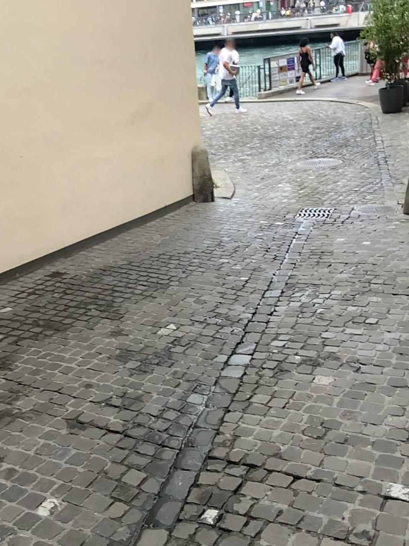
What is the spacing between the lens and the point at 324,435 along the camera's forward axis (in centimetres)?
303

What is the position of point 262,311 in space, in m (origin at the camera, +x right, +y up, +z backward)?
(0.41, -0.27, -4.62)

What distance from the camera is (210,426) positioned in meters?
3.21

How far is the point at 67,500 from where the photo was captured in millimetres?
2674

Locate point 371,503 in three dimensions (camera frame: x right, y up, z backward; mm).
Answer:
(631, -874, -2536)

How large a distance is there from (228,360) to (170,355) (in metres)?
0.38

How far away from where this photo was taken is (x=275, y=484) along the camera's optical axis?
2.71 m

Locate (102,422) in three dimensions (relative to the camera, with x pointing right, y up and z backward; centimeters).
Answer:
(-51, -74, -327)

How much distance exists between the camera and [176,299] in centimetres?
496

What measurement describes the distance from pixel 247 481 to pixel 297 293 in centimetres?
235

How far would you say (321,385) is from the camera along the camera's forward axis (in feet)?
11.5

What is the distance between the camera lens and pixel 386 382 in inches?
137

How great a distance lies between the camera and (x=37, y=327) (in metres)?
4.53

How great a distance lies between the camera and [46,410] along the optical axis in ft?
11.2
